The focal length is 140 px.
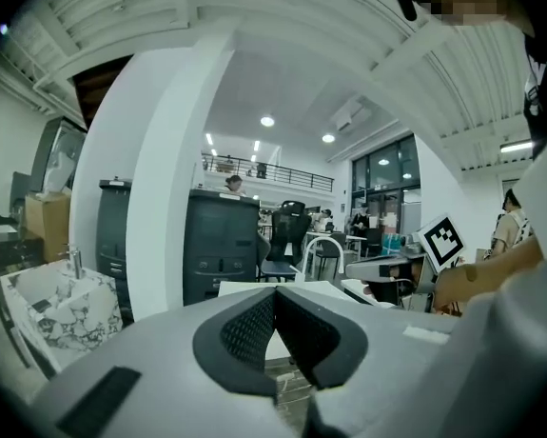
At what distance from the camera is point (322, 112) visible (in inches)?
178.45

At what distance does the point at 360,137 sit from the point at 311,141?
7.418 ft

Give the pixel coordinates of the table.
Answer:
[234,288]

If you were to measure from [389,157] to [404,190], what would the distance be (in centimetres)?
155.1

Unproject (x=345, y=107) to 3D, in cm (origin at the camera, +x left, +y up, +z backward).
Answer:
(-252.9, 391.6, -390.7)

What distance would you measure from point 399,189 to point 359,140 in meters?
2.75

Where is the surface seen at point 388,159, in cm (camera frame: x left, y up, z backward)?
(-459.5, 234.7, -453.5)

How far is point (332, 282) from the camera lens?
2.19m

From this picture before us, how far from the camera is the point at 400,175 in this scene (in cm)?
401.7

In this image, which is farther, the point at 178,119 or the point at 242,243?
the point at 242,243

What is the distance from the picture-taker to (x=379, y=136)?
176.91 inches

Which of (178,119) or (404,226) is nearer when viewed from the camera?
(178,119)

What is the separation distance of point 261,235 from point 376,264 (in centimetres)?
105.2

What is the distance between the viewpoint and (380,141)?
4490mm

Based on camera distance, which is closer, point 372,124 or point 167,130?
point 167,130

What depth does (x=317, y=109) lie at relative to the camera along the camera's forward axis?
4.45 m

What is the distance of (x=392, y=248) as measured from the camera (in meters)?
3.21

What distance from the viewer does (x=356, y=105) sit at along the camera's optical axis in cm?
369.4
